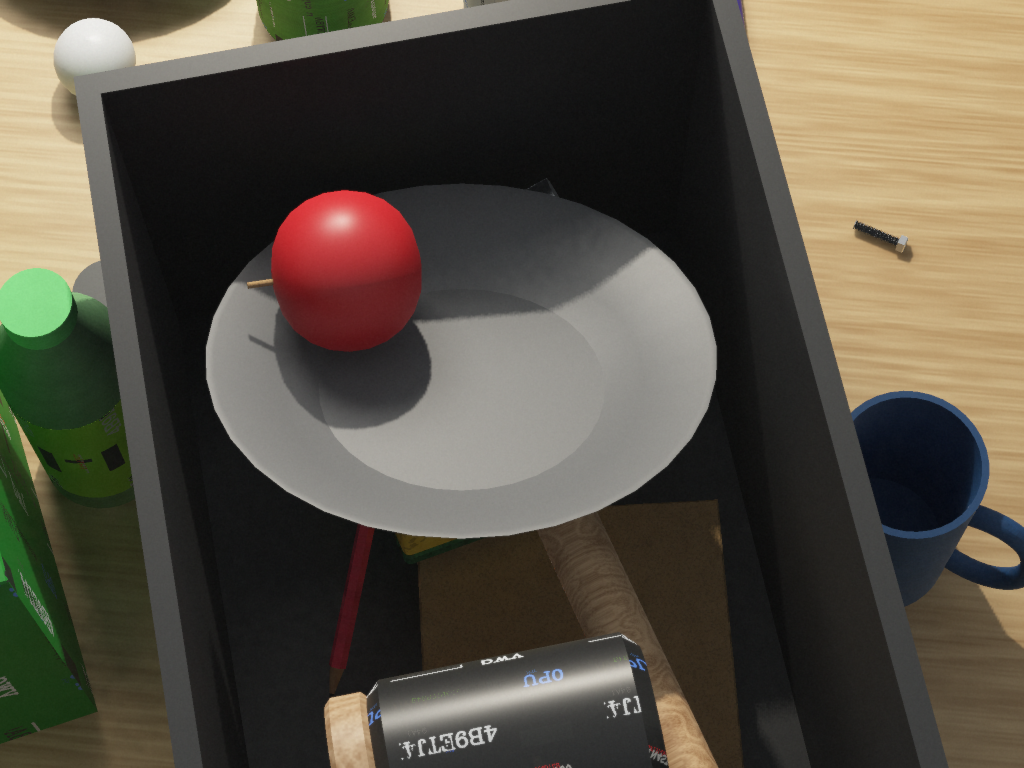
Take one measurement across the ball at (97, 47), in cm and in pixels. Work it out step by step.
Physical size ≈ 3.8 cm
Edge pixels: (55, 68), (125, 34)
Apparent size = sqrt((125 - 55)^2 + (68 - 34)^2) = 78 px
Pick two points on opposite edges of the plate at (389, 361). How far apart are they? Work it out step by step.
Physical size ≈ 19.7 cm
Edge pixels: (206, 361), (715, 361)
Apparent size = 715 - 206 = 509 px
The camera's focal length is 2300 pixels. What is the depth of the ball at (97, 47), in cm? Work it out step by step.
Distance = focal length * physical size / apparent size = 2300 * 3.8 / 78 = 112.1 cm
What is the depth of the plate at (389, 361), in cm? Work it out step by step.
Distance = focal length * physical size / apparent size = 2300 * 19.7 / 509 = 89.0 cm
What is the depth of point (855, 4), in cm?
115.7
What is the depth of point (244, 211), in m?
1.002
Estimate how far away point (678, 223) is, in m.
1.092
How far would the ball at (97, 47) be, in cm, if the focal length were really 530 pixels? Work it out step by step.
Distance = focal length * physical size / apparent size = 530 * 3.8 / 78 = 25.8 cm
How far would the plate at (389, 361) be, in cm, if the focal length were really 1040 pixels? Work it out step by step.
Distance = focal length * physical size / apparent size = 1040 * 19.7 / 509 = 40.3 cm
